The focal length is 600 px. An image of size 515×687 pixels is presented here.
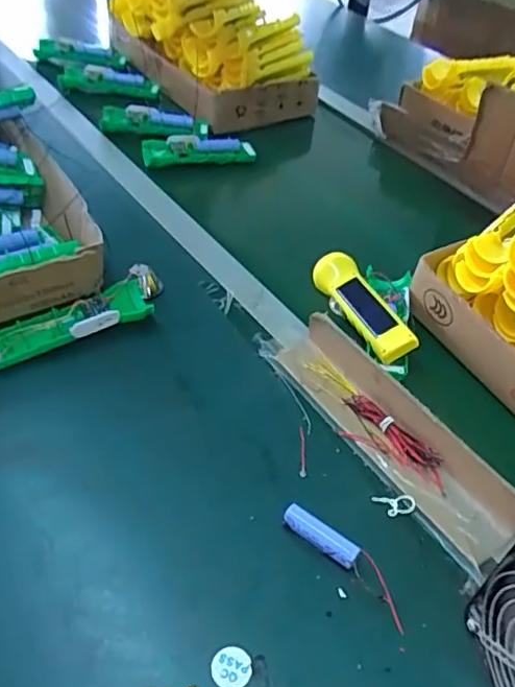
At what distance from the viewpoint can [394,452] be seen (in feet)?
1.780

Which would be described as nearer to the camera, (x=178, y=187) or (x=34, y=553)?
(x=34, y=553)

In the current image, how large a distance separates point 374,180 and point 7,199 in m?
0.651

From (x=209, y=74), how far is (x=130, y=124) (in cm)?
16.3

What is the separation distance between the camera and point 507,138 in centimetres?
83.7

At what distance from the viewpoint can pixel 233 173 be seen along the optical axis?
1184 millimetres

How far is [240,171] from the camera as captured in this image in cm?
117.8

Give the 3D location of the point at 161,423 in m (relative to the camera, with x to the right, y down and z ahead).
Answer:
(-0.092, 0.077, 0.575)

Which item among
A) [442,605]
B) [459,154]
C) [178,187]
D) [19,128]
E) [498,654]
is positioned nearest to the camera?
[498,654]

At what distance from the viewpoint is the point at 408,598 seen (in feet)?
1.483

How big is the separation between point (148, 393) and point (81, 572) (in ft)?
0.620

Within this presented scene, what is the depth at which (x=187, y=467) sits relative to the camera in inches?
21.10

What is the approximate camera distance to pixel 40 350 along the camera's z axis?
0.607 m

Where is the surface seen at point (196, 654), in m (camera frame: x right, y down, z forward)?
(-0.043, 0.219, 0.419)

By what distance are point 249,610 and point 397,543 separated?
0.133 meters

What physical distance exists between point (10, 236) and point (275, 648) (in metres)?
0.533

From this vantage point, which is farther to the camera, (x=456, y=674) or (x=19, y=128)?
(x=19, y=128)

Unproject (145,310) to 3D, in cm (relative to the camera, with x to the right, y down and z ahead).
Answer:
(-11.7, -3.4, 63.3)

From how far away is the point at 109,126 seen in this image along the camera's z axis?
3.265 ft

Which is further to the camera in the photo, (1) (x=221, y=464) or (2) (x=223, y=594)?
(1) (x=221, y=464)

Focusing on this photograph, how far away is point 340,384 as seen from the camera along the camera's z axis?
592 millimetres

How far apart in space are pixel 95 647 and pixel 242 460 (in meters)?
0.188

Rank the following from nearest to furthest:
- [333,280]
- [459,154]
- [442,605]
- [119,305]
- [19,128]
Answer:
[442,605] → [119,305] → [333,280] → [19,128] → [459,154]
